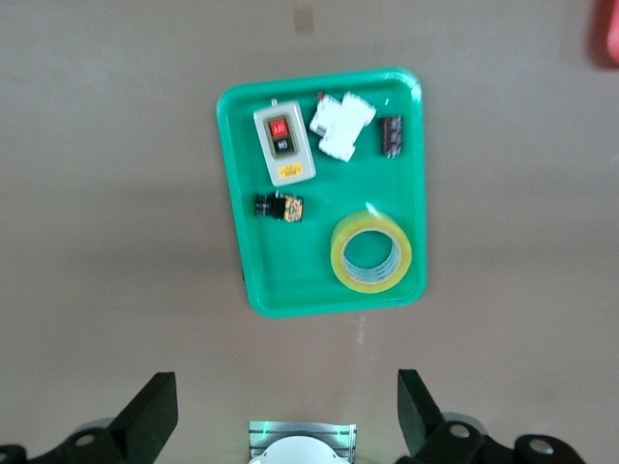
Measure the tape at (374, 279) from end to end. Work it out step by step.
True size: about 11.6 cm
Opposite edges: (371, 210), (371, 292)
Size in pixels = 292 - 210 = 82 px
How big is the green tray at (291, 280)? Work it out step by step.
True size: about 32.9 cm
Opposite edges: (316, 77), (341, 310)
Size in pixels = sqrt((341 - 316)^2 + (310 - 77)^2) = 234 px
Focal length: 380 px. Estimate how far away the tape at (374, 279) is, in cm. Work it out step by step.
Distance from the camera = focal length * true size / size in pixels = 380 * 11.6 / 82 = 53.8 cm
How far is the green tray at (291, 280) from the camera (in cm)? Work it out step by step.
Distance from the camera = focal length * true size / size in pixels = 380 * 32.9 / 234 = 53.4 cm
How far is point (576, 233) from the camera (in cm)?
55.2
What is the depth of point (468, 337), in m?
0.609
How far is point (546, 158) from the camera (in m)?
0.519
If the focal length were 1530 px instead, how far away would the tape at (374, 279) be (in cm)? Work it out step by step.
Distance from the camera = focal length * true size / size in pixels = 1530 * 11.6 / 82 = 216.4 cm
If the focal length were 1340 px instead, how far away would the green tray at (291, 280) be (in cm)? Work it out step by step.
Distance from the camera = focal length * true size / size in pixels = 1340 * 32.9 / 234 = 188.4 cm
